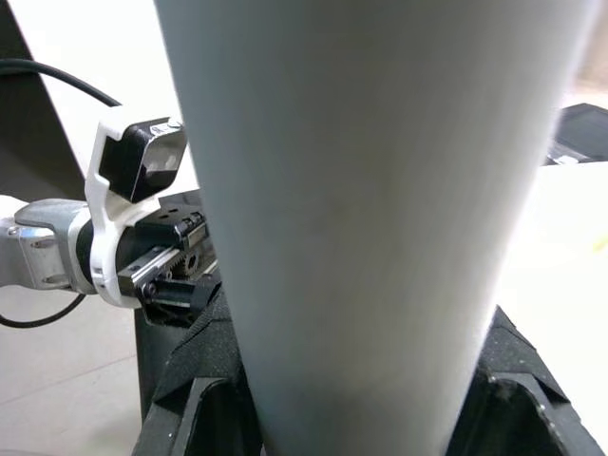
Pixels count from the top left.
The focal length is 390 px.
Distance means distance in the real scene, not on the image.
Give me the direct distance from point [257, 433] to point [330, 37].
A straight line from point [257, 433] to point [330, 37] would be 0.064m long.

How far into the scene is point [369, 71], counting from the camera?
The range from the camera to point [369, 71] is 0.038m.

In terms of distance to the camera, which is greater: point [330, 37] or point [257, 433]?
Looking at point [330, 37] and point [257, 433], the one further back is point [257, 433].

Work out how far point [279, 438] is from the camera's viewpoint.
In this image, the depth of point [279, 438] is roughly 0.065m.

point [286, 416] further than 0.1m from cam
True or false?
False.

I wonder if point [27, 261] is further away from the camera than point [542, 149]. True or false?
True.

